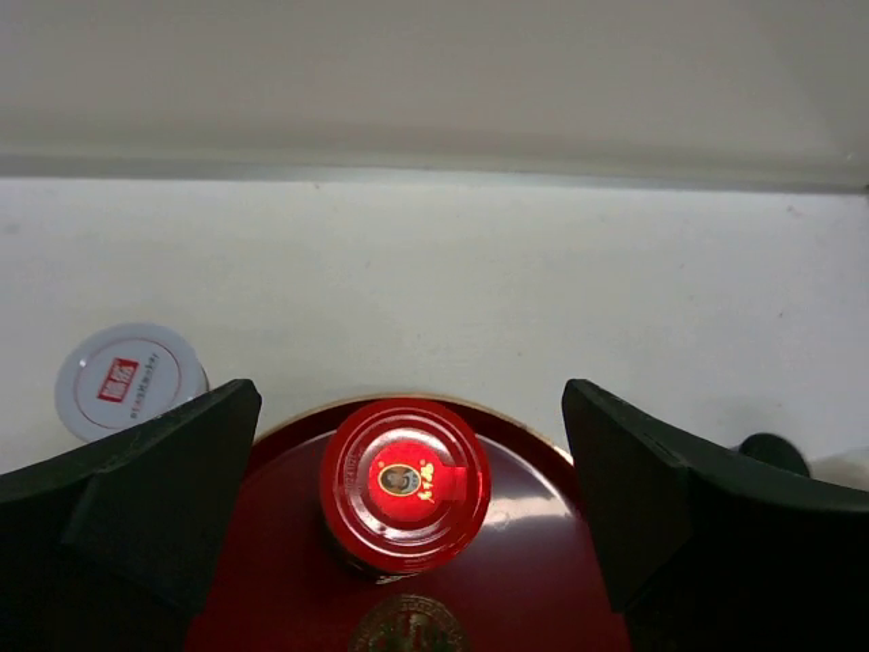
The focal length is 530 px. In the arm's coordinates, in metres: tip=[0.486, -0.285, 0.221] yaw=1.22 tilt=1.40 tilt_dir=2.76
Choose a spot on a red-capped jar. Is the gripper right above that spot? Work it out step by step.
Red-capped jar: pixel (405, 485)
Going straight down, the gripper lands at: (377, 456)
Gap right in the image: about 0.011 m
Gap up in the image: about -0.011 m
Image right, in the arm's axes = (cos(yaw), sin(yaw)) = (cos(1.22), sin(1.22)) = (0.344, 0.939)
Image up, in the arm's axes = (-sin(yaw), cos(yaw)) = (-0.939, 0.344)
Move = gap right * image right + gap up * image up = 0.011 * (0.344, 0.939) + (-0.011) * (-0.939, 0.344) = (0.014, 0.007) m
Target = tip + move = (0.486, -0.285) + (0.014, 0.007) = (0.500, -0.278) m
Length of the move = sqrt(0.014^2 + 0.007^2) = 0.016 m
Lined up (within 0.02 m)? 0.016 < 0.02, so yes
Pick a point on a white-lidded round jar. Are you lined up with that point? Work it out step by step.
White-lidded round jar: pixel (131, 372)
Going straight down, the gripper lands at: (377, 456)
Gap right in the image: about -0.111 m
Gap up in the image: about 0.045 m
Image right, in the arm's axes = (cos(yaw), sin(yaw)) = (cos(1.22), sin(1.22)) = (0.344, 0.939)
Image up, in the arm's axes = (-sin(yaw), cos(yaw)) = (-0.939, 0.344)
Move = gap right * image right + gap up * image up = -0.111 * (0.344, 0.939) + 0.045 * (-0.939, 0.344) = (-0.080, -0.089) m
Target = tip + move = (0.486, -0.285) + (-0.080, -0.089) = (0.406, -0.374) m
Length of the move = sqrt((-0.080)^2 + (-0.089)^2) = 0.120 m
Lined up (within 0.02 m)? 0.120 >= 0.02, so no
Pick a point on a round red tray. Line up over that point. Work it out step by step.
Round red tray: pixel (523, 590)
Going straight down, the gripper lands at: (377, 456)
Gap right in the image: about 0.109 m
Gap up in the image: about -0.037 m
Image right, in the arm's axes = (cos(yaw), sin(yaw)) = (cos(1.22), sin(1.22)) = (0.344, 0.939)
Image up, in the arm's axes = (-sin(yaw), cos(yaw)) = (-0.939, 0.344)
Move = gap right * image right + gap up * image up = 0.109 * (0.344, 0.939) + (-0.037) * (-0.939, 0.344) = (0.072, 0.090) m
Target = tip + move = (0.486, -0.285) + (0.072, 0.090) = (0.558, -0.195) m
Length of the move = sqrt(0.072^2 + 0.090^2) = 0.115 m
Lined up before the move (within 0.02 m)? 0.115 >= 0.02, so no
